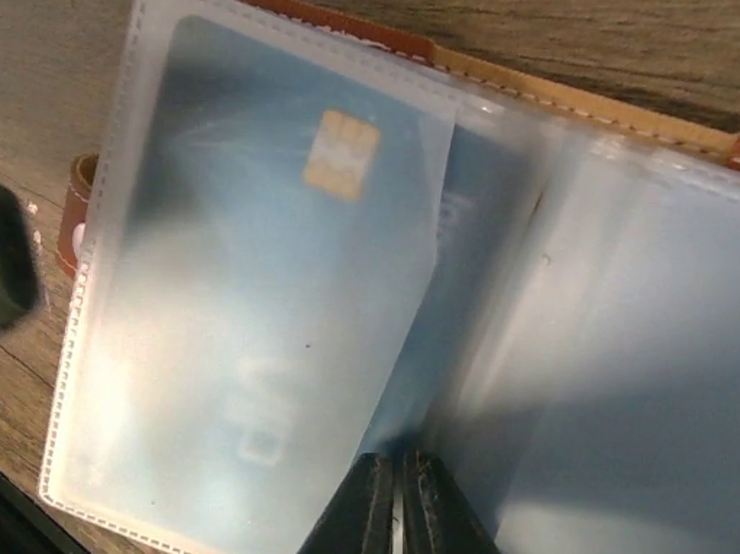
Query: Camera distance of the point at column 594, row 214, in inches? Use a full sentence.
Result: The camera sees the point at column 594, row 214 at a depth of 3.0 in.
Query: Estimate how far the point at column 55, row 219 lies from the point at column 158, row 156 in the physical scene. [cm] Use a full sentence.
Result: The segment joining the point at column 158, row 156 and the point at column 55, row 219 has a length of 8.8 cm.
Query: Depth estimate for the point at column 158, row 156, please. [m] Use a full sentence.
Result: The point at column 158, row 156 lies at roughly 0.086 m from the camera.
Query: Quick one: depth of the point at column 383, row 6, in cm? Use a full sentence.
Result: From where the picture was taken, the point at column 383, row 6 is about 9.5 cm away.
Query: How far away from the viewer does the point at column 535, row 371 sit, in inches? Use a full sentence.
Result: Along the camera's viewing axis, the point at column 535, row 371 is 3.2 in out.
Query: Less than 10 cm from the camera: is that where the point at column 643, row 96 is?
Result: yes
